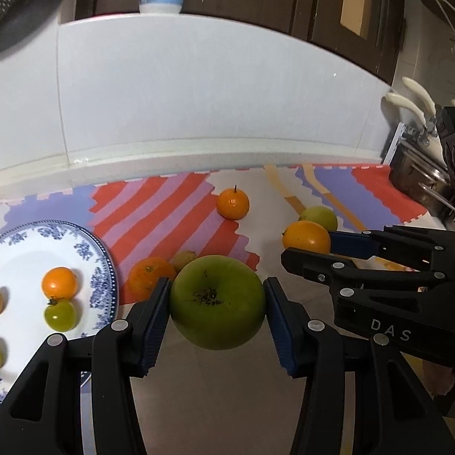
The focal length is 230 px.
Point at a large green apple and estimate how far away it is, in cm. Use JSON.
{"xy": [217, 302], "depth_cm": 9.4}
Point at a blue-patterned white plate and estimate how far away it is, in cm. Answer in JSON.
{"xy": [30, 239], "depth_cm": 20.4}
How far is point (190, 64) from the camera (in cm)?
24.6
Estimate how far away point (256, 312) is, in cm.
9.6
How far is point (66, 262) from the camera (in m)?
0.197
